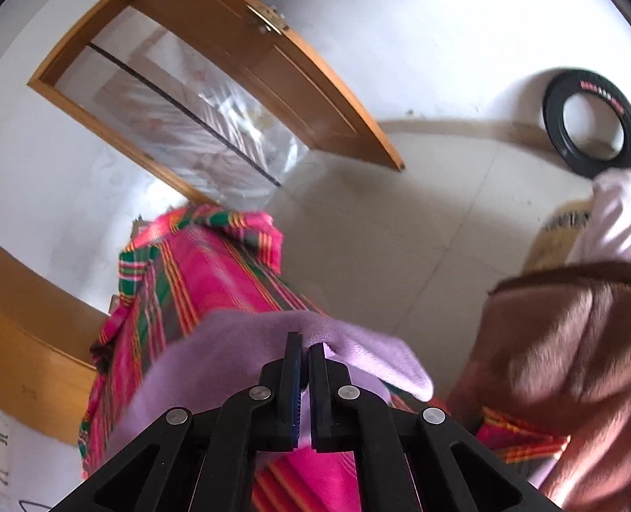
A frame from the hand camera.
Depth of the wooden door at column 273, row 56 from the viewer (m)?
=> approx. 0.949 metres
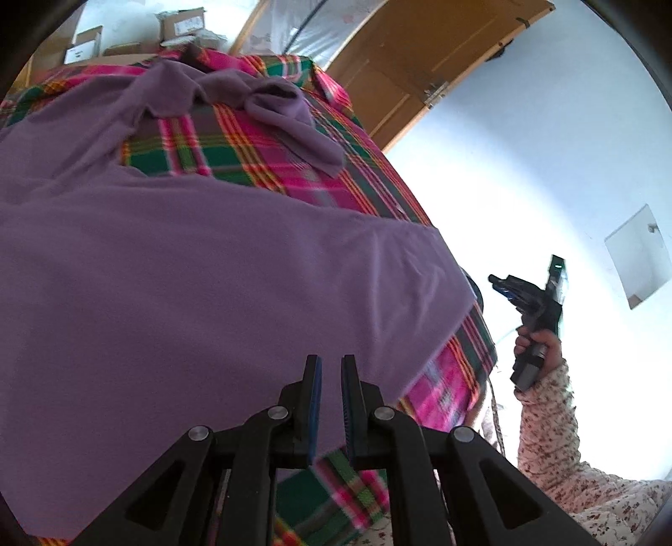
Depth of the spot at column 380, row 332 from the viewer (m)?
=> approx. 0.234 metres
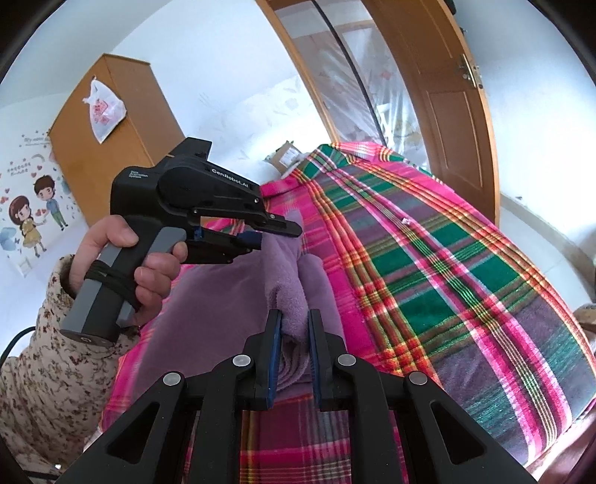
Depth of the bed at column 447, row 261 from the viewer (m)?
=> approx. 0.187 metres
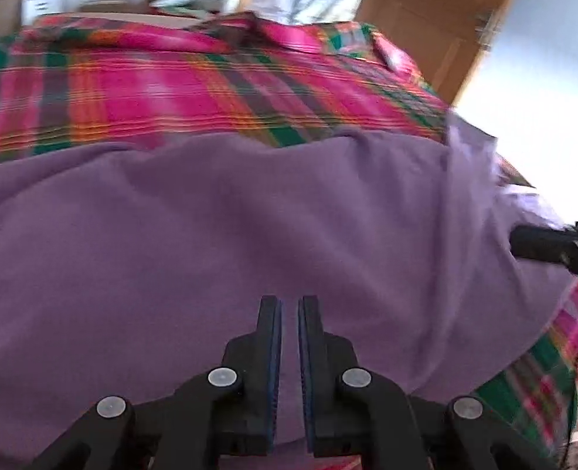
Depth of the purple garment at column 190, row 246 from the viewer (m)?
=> approx. 0.178 metres
